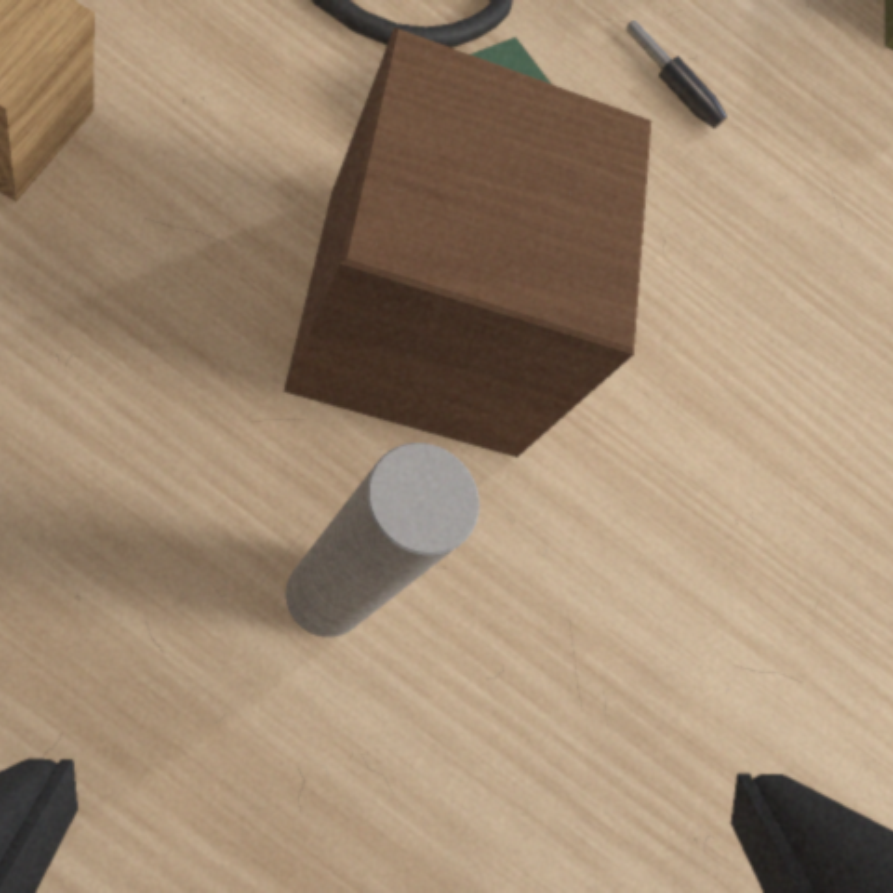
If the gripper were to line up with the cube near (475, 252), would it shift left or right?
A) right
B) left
A)

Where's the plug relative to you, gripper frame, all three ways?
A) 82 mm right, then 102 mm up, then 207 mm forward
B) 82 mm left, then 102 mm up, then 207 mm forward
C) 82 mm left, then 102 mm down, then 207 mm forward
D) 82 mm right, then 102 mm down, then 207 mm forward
A)

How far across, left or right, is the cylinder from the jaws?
3 mm left.

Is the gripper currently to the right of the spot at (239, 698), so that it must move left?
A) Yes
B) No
A)

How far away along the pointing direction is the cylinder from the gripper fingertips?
29 mm.

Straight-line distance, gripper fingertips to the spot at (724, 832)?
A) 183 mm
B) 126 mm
B)

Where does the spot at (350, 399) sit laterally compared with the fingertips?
13 mm left.

